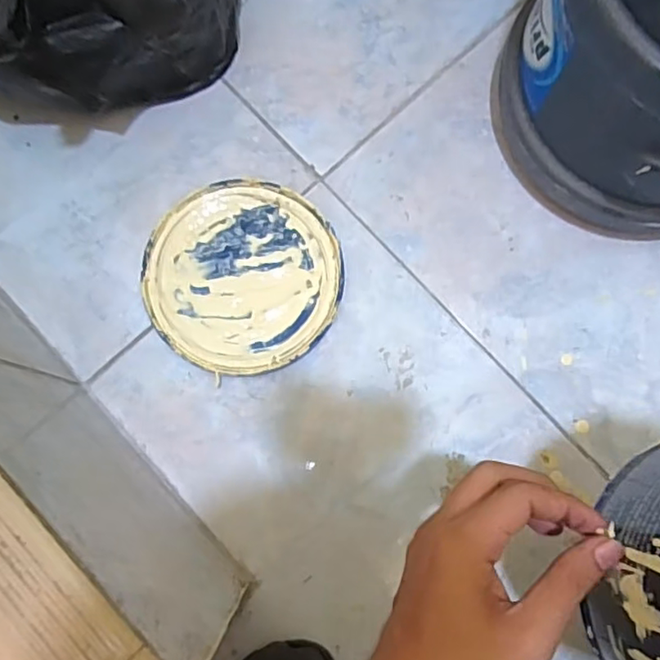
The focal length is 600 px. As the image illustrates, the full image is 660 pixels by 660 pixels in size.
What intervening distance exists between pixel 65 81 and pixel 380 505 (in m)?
0.440

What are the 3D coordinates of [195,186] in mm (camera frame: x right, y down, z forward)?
(-128, -134, 578)

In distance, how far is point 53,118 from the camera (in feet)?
1.891

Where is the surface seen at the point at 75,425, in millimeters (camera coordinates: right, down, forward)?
(-186, 70, 434)

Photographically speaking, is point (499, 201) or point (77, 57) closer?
point (77, 57)

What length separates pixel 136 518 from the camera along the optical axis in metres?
0.394

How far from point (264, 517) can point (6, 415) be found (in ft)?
0.816

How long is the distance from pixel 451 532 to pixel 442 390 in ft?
0.853

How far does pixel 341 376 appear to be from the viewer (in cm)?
54.3

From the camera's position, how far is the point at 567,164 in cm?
51.6

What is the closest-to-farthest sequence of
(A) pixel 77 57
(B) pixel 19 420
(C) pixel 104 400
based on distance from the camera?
(B) pixel 19 420
(A) pixel 77 57
(C) pixel 104 400

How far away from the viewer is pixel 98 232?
0.565 metres

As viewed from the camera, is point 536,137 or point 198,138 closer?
point 536,137

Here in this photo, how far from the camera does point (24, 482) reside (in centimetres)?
29.0

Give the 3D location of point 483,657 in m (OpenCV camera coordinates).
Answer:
(0.071, 0.151, 0.269)

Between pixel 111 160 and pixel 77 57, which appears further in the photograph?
pixel 111 160

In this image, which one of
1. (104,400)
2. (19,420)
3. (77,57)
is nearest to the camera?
(19,420)

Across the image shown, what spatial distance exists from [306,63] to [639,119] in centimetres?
32.0

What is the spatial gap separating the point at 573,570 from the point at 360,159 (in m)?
0.420

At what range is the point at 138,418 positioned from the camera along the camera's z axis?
53.3 centimetres

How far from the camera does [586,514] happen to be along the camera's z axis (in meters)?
0.307

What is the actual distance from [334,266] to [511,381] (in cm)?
19.1

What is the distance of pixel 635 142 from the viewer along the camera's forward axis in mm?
446
